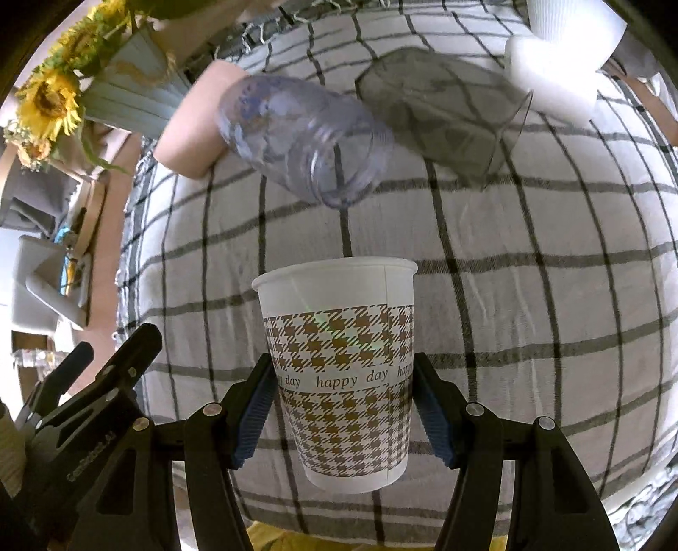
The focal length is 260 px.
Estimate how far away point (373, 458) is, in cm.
8.3
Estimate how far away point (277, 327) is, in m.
0.089
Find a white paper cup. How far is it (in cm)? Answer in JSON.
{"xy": [339, 365], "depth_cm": 8.1}
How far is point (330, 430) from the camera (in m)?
0.083
